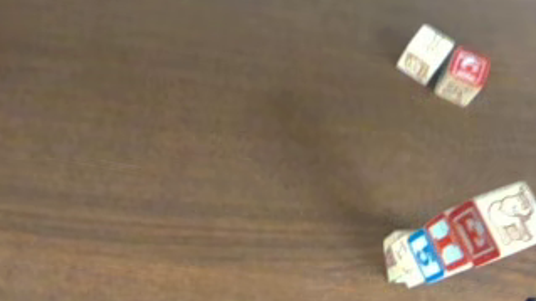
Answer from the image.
- Give your best guess for how wide the cube @ (459, 86) is.
A) 3.2 centimetres
B) 5.6 centimetres
- A)
- What distance is the cube @ (459, 86) from the camera at?
A) 116.7 centimetres
B) 44.9 centimetres
C) 72.4 centimetres
D) 188.1 centimetres
- B)
